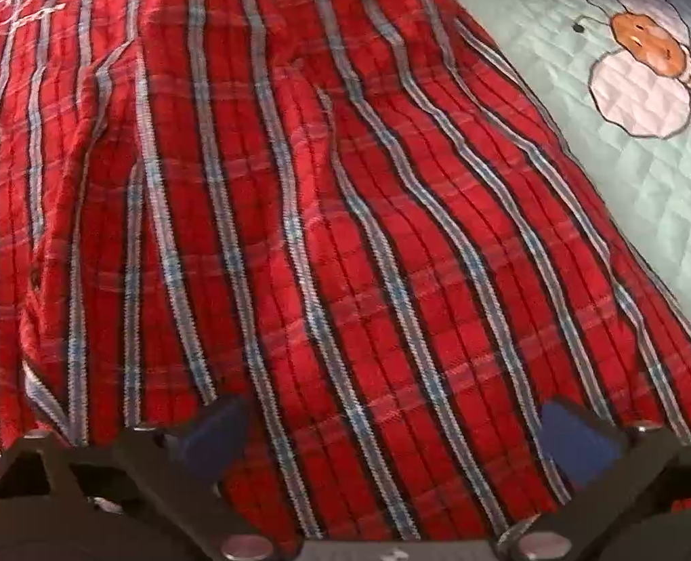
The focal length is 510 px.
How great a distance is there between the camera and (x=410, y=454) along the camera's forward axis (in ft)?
0.451

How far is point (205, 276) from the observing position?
153 mm

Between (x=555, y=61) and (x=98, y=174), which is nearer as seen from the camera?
(x=98, y=174)

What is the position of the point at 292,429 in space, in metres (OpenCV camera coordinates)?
(-0.016, 0.042, 0.140)

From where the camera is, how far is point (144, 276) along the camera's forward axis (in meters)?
0.150

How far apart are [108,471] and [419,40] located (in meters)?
0.205

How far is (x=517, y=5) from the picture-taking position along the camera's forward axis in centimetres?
25.0

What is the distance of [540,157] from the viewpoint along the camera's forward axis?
183 mm

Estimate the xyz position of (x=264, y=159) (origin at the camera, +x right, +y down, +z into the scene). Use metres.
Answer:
(-0.029, -0.042, 0.172)

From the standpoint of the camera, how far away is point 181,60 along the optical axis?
169 millimetres

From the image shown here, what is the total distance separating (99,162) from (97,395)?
83 millimetres

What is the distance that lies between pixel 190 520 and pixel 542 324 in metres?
0.125

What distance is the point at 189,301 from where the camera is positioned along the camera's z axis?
15.0 cm

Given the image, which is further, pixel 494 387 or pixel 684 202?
pixel 684 202

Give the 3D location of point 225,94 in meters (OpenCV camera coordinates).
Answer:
(-0.045, -0.068, 0.176)

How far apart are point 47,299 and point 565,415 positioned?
0.483 feet

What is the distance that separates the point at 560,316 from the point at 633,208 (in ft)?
0.258

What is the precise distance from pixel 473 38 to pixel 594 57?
8.0 centimetres

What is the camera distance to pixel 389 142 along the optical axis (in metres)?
0.184

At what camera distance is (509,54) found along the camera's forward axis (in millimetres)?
230
